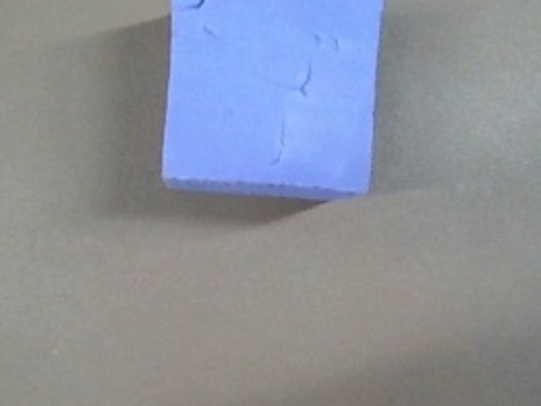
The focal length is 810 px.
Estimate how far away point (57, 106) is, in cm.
27.7
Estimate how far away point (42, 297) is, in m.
0.282
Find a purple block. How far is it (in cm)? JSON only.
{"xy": [274, 44], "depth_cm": 22.5}
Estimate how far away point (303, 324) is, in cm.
29.2
